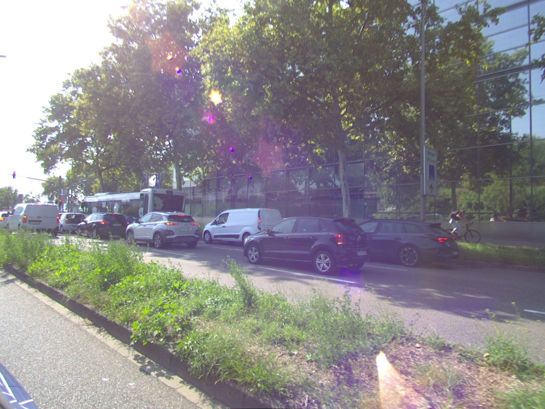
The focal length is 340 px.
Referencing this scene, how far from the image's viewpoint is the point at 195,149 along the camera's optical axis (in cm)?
2357

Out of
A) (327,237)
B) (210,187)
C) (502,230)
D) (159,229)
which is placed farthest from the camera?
(210,187)

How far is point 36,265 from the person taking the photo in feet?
24.2

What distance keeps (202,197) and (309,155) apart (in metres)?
20.8

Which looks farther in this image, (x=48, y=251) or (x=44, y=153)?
(x=44, y=153)

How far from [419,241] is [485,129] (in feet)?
62.0

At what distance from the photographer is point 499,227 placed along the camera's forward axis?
19.9m

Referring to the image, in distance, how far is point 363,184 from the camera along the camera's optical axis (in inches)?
1020

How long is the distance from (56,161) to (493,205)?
40.4 meters

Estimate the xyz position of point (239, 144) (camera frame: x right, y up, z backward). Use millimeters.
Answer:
(-2275, 4083, -23528)

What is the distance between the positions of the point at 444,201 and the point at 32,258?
202ft

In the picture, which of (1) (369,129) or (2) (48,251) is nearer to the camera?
(2) (48,251)

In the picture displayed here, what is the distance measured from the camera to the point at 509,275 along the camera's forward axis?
350 inches

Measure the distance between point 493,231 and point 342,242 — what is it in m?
16.5

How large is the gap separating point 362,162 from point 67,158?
31.7 m

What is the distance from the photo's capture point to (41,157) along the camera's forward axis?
33.7 m

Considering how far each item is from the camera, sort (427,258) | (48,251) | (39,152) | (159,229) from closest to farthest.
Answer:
(48,251) < (427,258) < (159,229) < (39,152)

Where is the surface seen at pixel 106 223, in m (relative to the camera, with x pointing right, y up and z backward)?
(-9.19, -1.05, -18.72)

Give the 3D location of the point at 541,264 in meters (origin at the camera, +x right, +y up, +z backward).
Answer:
(7.95, -1.74, -10.16)

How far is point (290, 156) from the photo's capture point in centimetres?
2165

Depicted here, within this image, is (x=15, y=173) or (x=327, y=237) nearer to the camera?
(x=327, y=237)

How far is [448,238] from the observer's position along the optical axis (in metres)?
9.87

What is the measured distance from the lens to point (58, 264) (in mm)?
7782
